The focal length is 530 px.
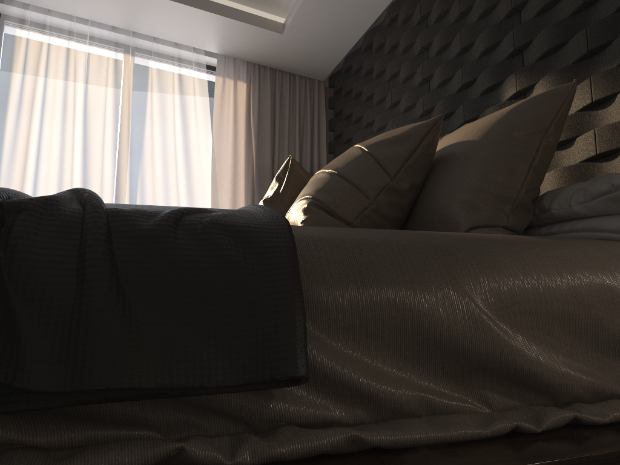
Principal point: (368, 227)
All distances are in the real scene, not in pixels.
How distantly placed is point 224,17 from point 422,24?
1.45 metres

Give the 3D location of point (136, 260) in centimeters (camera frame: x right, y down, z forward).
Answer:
(-28, 4, 65)

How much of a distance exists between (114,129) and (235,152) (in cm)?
87

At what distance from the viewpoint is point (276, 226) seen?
0.76 metres

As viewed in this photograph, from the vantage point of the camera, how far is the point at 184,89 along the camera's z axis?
13.4ft

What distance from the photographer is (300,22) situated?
3805 mm

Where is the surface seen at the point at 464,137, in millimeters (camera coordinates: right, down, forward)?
(283, -265, 1575)

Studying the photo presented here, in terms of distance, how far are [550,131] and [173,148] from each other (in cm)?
316

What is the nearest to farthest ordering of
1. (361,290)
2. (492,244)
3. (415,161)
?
(361,290), (492,244), (415,161)

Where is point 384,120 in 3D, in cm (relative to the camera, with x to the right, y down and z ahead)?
(11, -72, 358)

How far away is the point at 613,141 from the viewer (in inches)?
73.4

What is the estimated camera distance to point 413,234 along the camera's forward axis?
96 centimetres

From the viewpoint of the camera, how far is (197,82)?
13.7 ft

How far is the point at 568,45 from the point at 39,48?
132 inches

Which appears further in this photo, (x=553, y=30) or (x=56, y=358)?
(x=553, y=30)

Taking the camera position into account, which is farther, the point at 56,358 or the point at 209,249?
the point at 209,249

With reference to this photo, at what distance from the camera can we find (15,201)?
0.64 metres

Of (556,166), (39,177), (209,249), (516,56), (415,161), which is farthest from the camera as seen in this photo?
(39,177)

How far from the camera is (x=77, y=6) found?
359 centimetres

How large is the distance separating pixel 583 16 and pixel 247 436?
202 centimetres

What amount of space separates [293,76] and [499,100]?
2591mm

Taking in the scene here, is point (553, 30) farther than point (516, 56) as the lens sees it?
No

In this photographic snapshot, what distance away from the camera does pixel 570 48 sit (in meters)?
2.09
